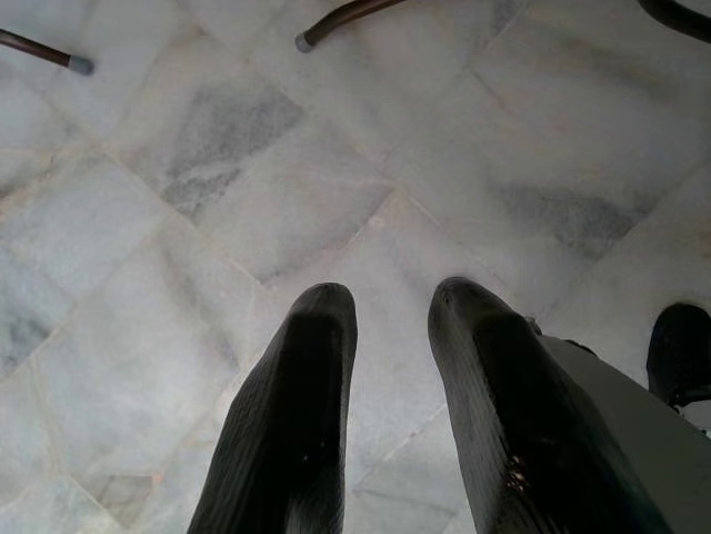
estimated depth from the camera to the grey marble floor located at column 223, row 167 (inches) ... 28.1
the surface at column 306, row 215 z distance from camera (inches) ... 27.1
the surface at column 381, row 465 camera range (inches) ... 26.2
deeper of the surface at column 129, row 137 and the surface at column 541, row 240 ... surface at column 129, row 137
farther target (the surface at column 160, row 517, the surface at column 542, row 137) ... surface at column 160, row 517
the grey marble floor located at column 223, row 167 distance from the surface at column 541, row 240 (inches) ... 19.4
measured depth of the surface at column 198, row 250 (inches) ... 28.3
